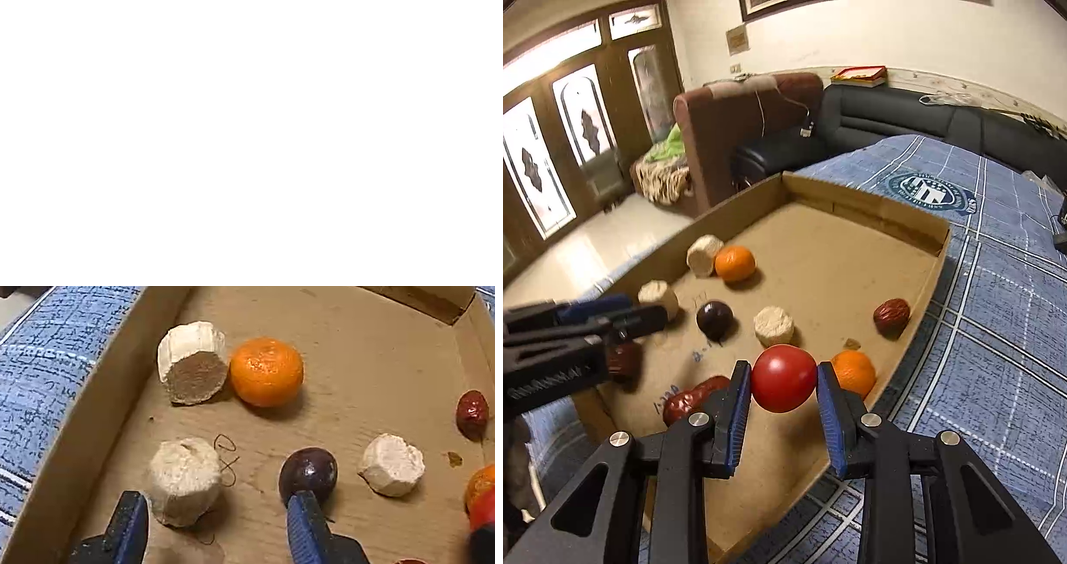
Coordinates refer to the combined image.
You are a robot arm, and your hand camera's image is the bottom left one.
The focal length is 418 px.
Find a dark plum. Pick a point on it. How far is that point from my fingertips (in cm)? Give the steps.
Where the fingertips would meet: at (217, 502), depth ≈ 13.1 cm
Dark plum: at (307, 473), depth ≈ 15.2 cm
Forward = object depth − fingertip depth = 15.2 − 13.1 = 2.1 cm
Right of the fingertips ≈ 3.4 cm
Down from the fingertips ≈ -0.5 cm
Distance = √(forward² + right² + down²) = √(2.1² + 3.4² + (-0.5)²) = 4.0 cm
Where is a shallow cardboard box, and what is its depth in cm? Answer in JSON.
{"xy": [99, 379], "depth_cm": 15.1}
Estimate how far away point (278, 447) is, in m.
0.182
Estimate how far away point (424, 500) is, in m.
0.176
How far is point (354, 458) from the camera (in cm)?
18.5
